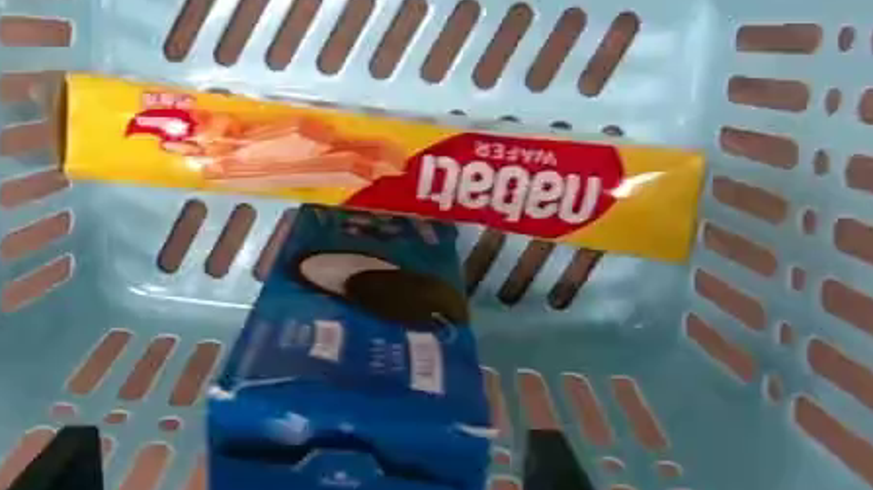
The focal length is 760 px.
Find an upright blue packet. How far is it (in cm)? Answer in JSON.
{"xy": [344, 451], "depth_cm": 16.1}
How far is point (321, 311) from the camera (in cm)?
20.3
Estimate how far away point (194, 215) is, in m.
0.334
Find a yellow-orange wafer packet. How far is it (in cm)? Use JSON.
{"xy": [374, 159], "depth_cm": 22.4}
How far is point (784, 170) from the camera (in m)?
0.253
